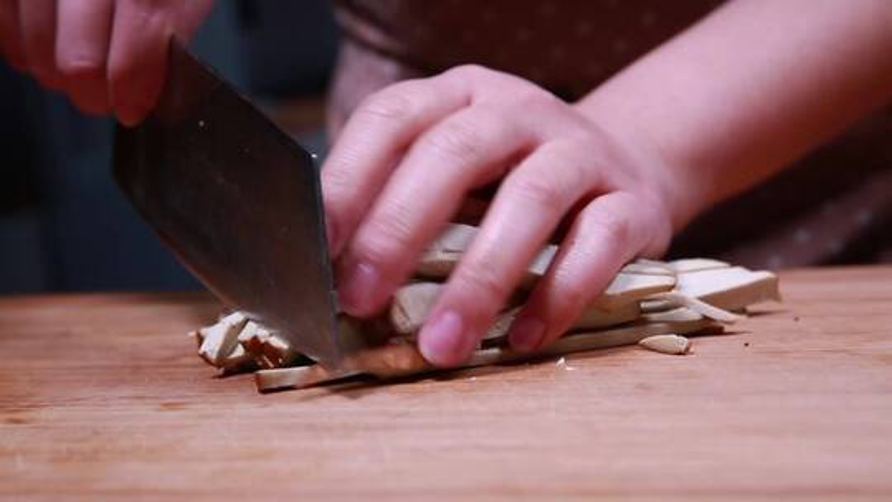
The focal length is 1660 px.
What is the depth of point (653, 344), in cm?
52.4
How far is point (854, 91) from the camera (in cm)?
62.1
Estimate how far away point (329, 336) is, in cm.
49.1
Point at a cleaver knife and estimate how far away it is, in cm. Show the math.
Position in the image: (237, 207)
Opposite edges: (170, 45), (339, 362)
Apparent size = sqrt((339 - 170)^2 + (362 - 45)^2) = 359 px
Real size ≈ 11.5 cm
Depth = focal length * real size / apparent size = 1660 * 11.5 / 359 = 53.2 cm
